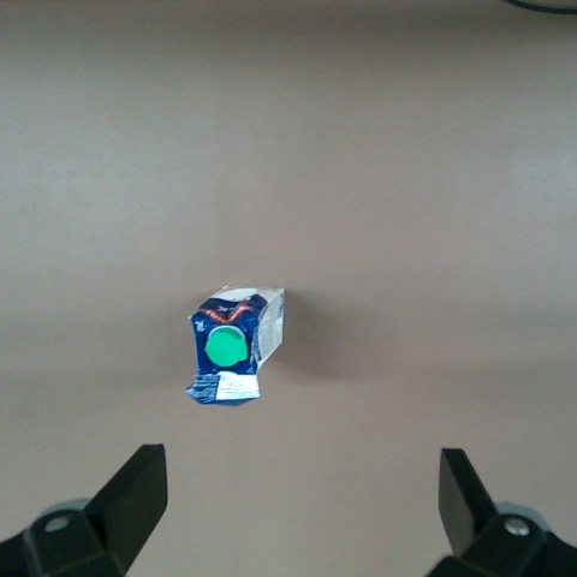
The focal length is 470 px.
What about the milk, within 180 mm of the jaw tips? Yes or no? no
